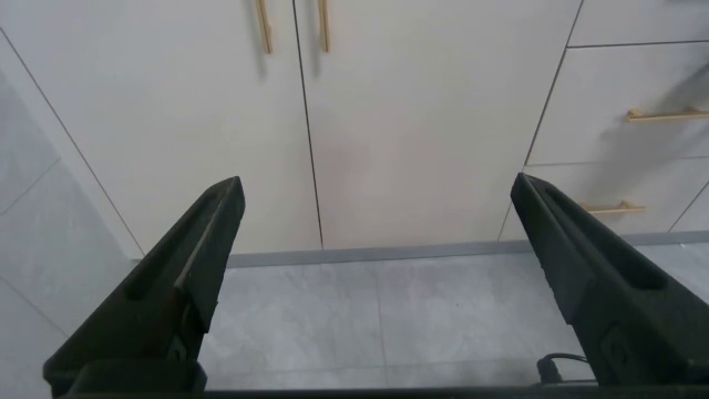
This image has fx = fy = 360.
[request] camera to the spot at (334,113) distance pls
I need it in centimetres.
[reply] 60.4 cm
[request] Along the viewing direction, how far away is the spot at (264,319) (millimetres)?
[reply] 843 mm
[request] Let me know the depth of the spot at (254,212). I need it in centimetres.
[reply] 74.2 cm
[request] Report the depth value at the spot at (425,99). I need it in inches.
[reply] 23.6 in
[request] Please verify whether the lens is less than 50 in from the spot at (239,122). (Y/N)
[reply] Y
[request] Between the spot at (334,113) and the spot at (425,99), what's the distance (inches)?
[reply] 6.1 in
